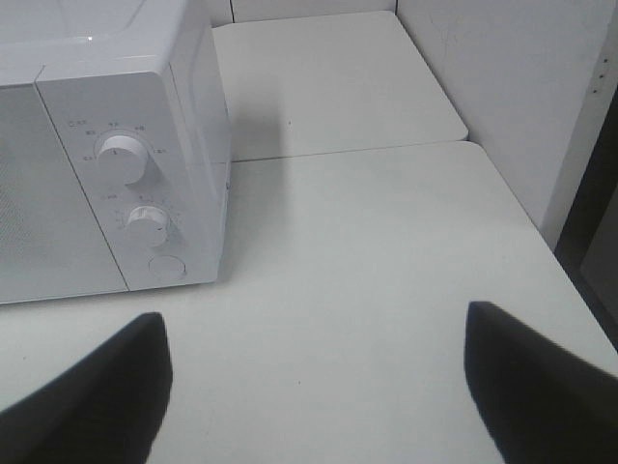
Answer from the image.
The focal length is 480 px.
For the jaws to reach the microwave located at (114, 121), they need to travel one hundred forty-seven millimetres left, four millimetres up and two hundred eighty-four millimetres forward.
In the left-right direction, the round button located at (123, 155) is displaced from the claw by one hundred forty-three millimetres left.
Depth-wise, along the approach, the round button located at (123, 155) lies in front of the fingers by two hundred eighty-one millimetres.
